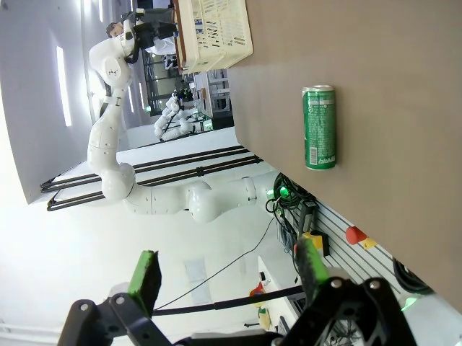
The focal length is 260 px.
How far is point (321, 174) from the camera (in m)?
0.49
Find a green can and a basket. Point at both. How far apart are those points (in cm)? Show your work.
Green can: pixel (318, 96), depth ≈ 37.6 cm
Basket: pixel (215, 30), depth ≈ 66.5 cm
Gap across the image ≈ 34.8 cm
Depth gap = 66.5 - 37.6 = 28.9 cm
Total distance = sqrt(gap across the image^2 + depth gap^2) = sqrt(34.8^2 + 28.9^2) = 45.2 cm
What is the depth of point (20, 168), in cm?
171.5
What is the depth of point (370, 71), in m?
0.29
